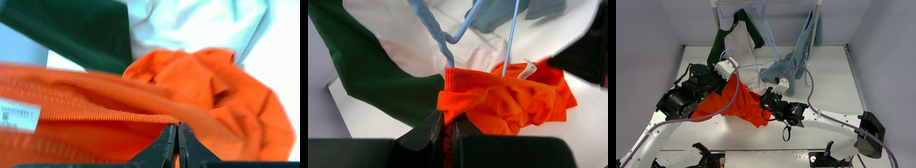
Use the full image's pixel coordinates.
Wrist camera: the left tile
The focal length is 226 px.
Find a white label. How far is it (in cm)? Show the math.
Pixel: (17, 116)
Edges: (13, 128), (19, 102)
Apparent size = sqrt((19 - 13)^2 + (128 - 102)^2) = 27 px
Actual size: about 1.7 cm
Distance from the camera = focal length * actual size / apparent size = 226 * 1.7 / 27 = 14.2 cm
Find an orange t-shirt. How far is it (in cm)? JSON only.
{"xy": [225, 97], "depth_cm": 27.2}
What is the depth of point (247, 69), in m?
0.299
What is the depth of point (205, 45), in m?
0.307
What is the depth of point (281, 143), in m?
0.259
